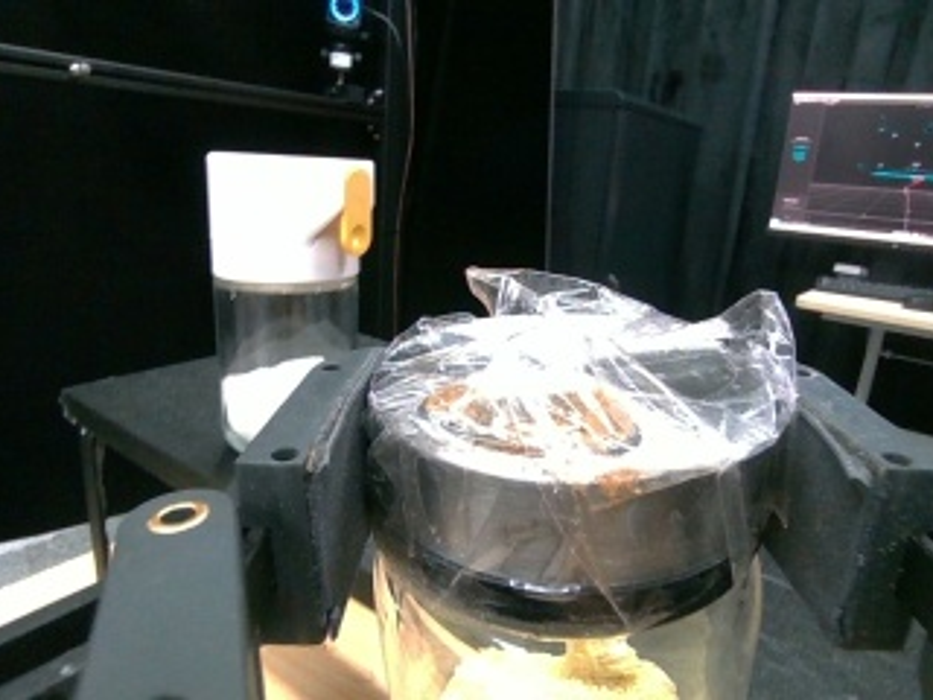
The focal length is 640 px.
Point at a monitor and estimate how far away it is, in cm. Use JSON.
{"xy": [914, 167], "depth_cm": 149.9}
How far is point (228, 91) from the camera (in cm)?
119.2
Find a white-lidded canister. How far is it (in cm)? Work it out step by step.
Position in the image: (293, 202)
Endpoints: (214, 301), (357, 301)
Apparent size = 357 - 214 = 143 px
Physical size ≈ 5.7 cm
Distance from the camera = focal length * physical size / apparent size = 640 * 5.7 / 143 = 25.5 cm
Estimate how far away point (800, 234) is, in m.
1.65
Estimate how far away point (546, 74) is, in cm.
142.3
